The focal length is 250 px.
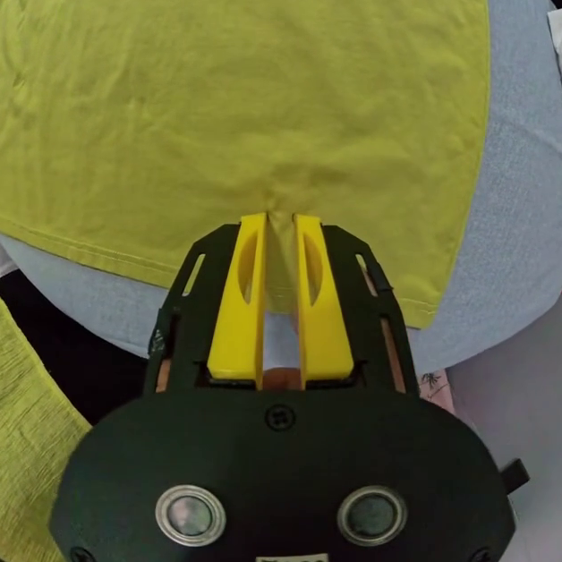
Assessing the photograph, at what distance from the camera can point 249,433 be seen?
5.0 centimetres

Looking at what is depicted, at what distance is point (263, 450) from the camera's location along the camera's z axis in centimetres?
4.8

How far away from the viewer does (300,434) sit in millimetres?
50

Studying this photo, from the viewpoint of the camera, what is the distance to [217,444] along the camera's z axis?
0.158 ft

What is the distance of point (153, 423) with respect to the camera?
0.050m

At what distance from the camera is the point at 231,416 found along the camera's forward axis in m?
0.052
